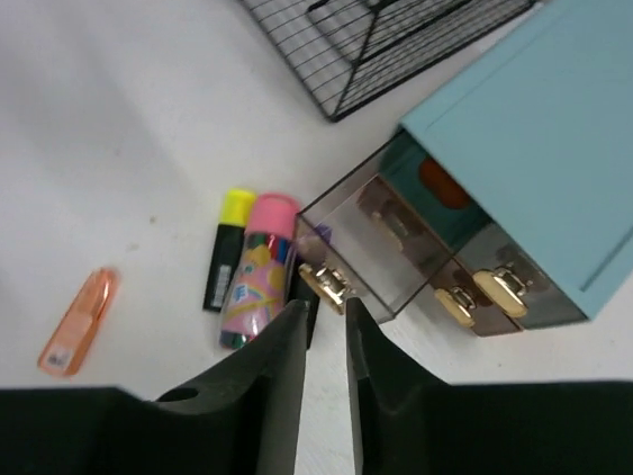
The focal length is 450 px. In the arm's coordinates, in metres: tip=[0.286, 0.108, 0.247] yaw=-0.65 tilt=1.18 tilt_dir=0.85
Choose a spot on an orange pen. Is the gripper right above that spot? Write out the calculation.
Orange pen: pixel (63, 355)
Where the gripper would land: (286, 357)
Offset right in the image ~ -0.164 m
Offset up in the image ~ 0.000 m
Image right, in the arm's axes = (cos(yaw), sin(yaw)) = (cos(-0.65), sin(-0.65)) = (0.796, -0.605)
Image up, in the arm's axes = (-sin(yaw), cos(yaw)) = (0.605, 0.796)
Move = offset right * image right + offset up * image up = -0.164 * (0.796, -0.605) + 0.000 * (0.605, 0.796) = (-0.131, 0.099) m
Goal = tip + move = (0.286, 0.108) + (-0.131, 0.099) = (0.155, 0.207) m
Length of the move = sqrt((-0.131)**2 + 0.099**2) = 0.164 m
Lined up (within 0.02 m)? 0.164 >= 0.02, so no
